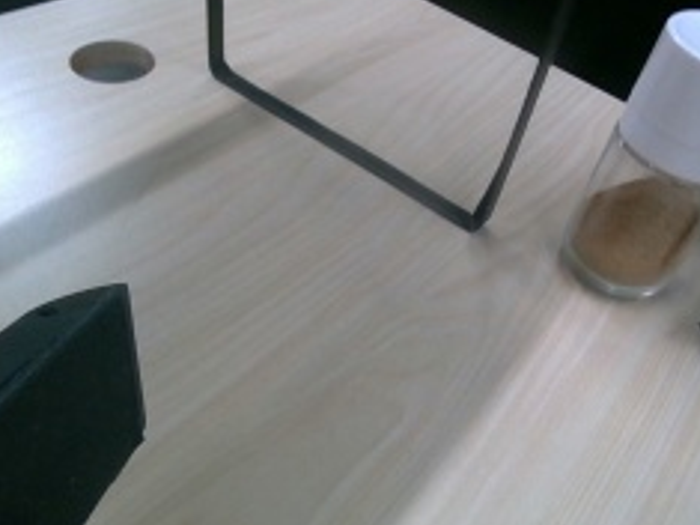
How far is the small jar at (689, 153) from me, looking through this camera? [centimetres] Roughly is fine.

24

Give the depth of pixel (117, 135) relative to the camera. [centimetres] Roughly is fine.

34

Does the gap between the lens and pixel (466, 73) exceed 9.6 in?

Yes.

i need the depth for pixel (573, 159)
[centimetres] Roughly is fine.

39

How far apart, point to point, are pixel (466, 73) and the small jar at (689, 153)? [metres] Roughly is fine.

0.22

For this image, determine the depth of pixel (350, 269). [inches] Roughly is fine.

12

